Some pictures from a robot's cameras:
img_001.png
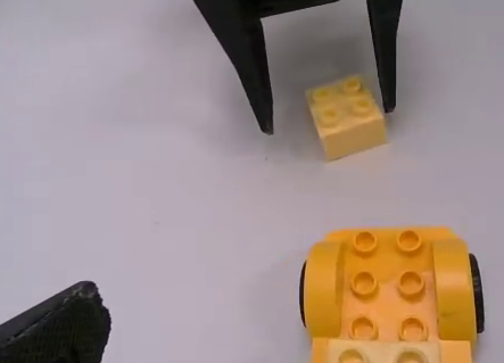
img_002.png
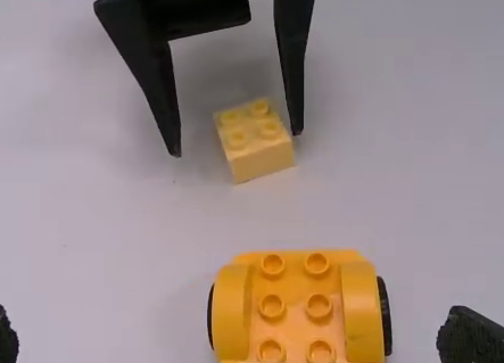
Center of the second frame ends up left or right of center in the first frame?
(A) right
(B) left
A

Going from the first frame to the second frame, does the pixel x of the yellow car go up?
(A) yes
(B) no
B

